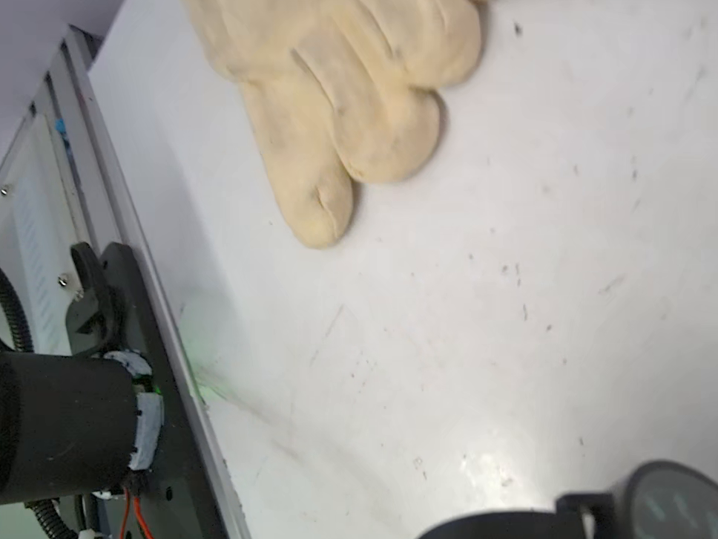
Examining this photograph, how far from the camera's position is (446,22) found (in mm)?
177

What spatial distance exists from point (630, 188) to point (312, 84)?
0.440 feet

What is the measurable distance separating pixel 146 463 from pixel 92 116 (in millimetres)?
246

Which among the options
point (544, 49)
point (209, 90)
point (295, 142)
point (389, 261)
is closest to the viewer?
point (544, 49)

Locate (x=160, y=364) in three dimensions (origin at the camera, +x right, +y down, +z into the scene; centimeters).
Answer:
(-10.0, 4.7, 26.3)

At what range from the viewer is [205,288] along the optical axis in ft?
0.852

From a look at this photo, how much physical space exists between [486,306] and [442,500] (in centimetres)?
6.1

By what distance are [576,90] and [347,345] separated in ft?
0.373

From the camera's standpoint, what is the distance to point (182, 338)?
26.5cm

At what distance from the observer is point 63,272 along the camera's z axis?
361 millimetres

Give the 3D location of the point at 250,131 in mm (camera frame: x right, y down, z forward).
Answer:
(-51, -61, 260)

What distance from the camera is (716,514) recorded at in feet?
0.245

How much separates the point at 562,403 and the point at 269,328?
13.1cm

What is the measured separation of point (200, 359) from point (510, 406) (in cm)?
16.2

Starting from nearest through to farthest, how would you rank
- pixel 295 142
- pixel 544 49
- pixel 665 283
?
pixel 665 283 → pixel 544 49 → pixel 295 142

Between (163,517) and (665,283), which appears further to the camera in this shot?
(163,517)

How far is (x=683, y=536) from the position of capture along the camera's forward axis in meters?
0.069

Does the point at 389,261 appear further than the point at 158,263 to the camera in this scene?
No

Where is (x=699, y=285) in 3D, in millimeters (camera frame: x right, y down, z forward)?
(89, 4, 123)

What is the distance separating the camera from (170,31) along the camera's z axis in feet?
1.084

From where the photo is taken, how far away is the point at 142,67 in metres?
0.345

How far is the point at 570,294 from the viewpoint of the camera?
0.470ft

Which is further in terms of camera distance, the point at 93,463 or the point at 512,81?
the point at 93,463
